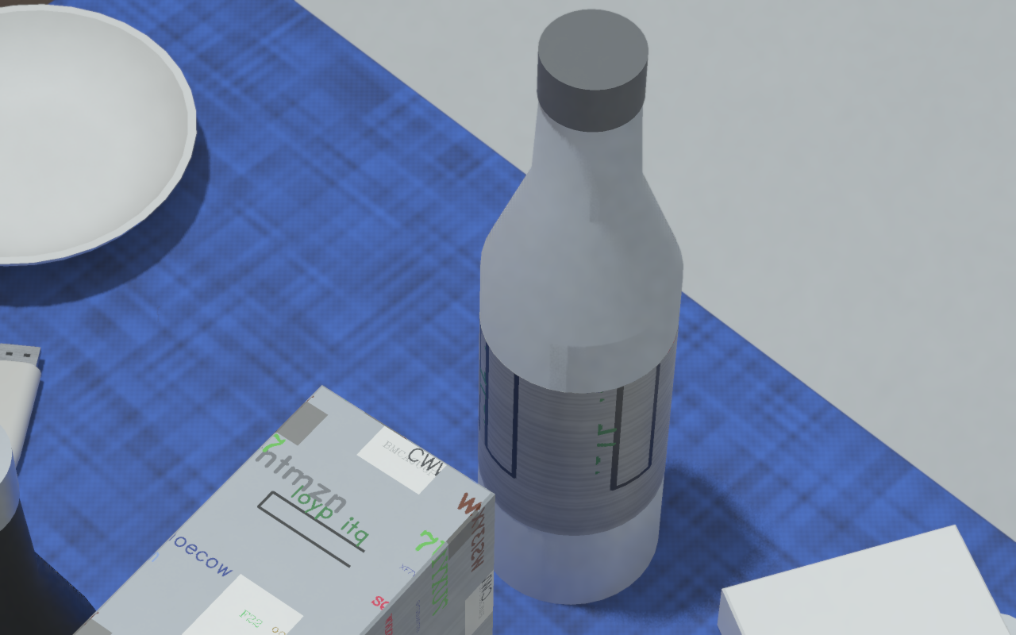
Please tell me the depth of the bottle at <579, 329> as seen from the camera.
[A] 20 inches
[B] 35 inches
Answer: B
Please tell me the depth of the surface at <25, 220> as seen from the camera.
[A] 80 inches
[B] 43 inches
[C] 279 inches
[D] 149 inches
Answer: B
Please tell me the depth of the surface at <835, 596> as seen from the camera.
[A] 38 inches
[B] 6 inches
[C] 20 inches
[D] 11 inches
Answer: A
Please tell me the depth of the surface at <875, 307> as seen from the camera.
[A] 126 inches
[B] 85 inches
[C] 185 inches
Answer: B
